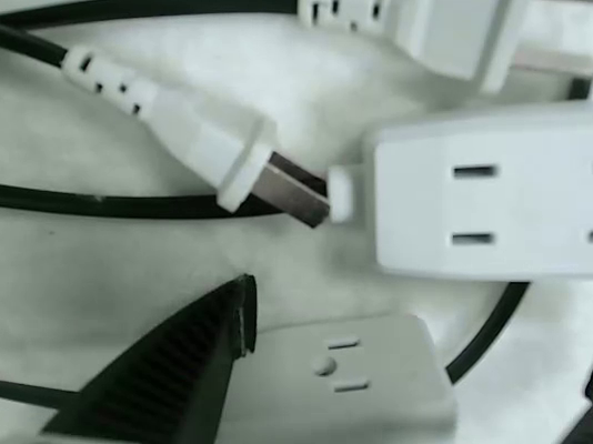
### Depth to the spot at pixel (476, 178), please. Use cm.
9

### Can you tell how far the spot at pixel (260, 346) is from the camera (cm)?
12

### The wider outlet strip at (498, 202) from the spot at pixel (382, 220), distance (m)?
0.02

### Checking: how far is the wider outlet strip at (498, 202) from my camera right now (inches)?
4

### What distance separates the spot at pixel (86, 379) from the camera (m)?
0.13

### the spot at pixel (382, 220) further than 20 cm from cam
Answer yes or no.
No.

